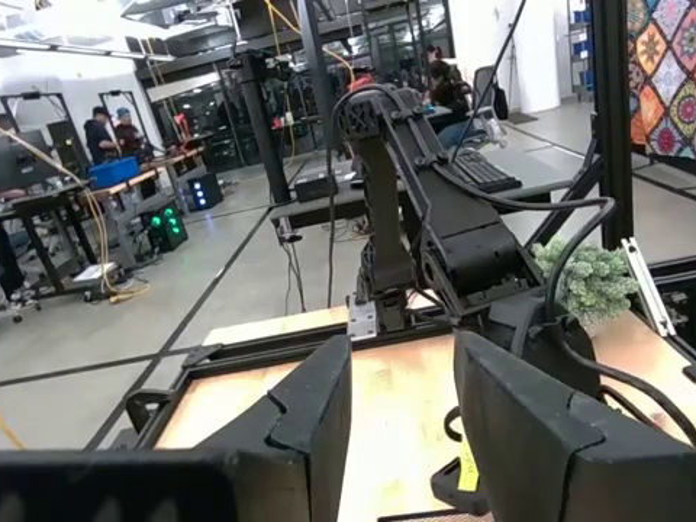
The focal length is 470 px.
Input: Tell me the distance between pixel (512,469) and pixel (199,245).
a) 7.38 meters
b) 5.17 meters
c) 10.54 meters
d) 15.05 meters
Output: b
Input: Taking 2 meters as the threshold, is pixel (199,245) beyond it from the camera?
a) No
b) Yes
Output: b
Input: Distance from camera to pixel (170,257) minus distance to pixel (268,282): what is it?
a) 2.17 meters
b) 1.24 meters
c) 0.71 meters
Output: b
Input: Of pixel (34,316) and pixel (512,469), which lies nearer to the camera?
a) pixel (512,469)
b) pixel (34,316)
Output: a
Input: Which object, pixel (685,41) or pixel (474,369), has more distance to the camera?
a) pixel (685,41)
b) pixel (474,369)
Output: a
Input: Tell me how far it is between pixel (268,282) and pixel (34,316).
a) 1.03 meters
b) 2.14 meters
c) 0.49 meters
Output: b
